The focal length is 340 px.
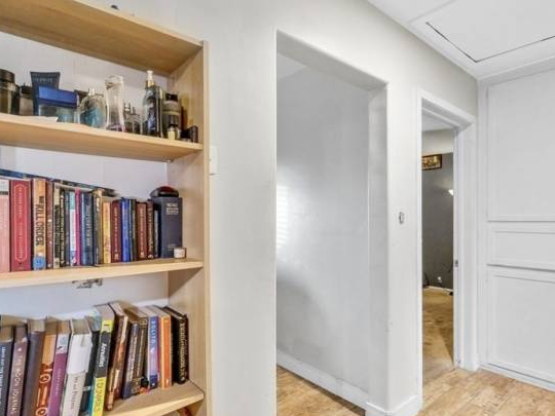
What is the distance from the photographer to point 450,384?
239 cm

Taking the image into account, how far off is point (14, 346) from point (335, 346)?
6.59 ft

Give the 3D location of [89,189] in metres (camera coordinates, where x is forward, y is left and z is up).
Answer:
(0.97, 0.51, 0.05)

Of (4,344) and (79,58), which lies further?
(79,58)

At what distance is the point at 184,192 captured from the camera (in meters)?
1.09

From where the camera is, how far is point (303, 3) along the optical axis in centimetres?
157

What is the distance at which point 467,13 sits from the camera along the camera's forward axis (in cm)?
185

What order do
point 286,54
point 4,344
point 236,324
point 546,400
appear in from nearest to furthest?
point 4,344 → point 236,324 → point 286,54 → point 546,400

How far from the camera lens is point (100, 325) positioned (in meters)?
0.89

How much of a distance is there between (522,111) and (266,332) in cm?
249

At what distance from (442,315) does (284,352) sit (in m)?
2.45

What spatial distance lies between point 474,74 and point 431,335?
2569mm

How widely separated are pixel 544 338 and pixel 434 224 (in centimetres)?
364

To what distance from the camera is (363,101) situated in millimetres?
2232

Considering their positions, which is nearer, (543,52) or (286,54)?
(286,54)

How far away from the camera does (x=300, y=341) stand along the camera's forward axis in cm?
266

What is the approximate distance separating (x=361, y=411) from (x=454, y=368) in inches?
42.8

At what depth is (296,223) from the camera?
8.97ft

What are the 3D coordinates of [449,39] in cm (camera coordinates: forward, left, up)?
(213, -110, 106)

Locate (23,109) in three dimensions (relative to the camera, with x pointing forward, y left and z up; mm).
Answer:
(849, 586, 226)

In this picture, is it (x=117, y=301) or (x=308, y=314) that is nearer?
(x=117, y=301)

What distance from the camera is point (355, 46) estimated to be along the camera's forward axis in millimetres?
1780

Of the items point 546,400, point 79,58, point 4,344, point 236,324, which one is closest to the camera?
point 4,344
